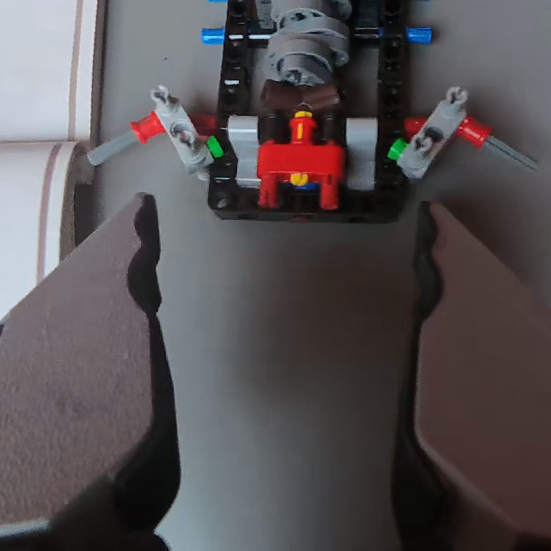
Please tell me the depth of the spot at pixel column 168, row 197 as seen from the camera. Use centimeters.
Estimated at 17.2 centimeters.

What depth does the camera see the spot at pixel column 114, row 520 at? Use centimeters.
Estimated at 7.0 centimeters.

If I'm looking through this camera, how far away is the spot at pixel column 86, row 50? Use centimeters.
It's about 17.8 centimeters away.

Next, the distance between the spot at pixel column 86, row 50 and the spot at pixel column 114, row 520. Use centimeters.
They're about 15.6 centimeters apart.

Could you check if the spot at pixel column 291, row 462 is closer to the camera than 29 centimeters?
yes

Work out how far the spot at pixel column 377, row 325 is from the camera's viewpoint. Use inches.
Its depth is about 6.2 inches.

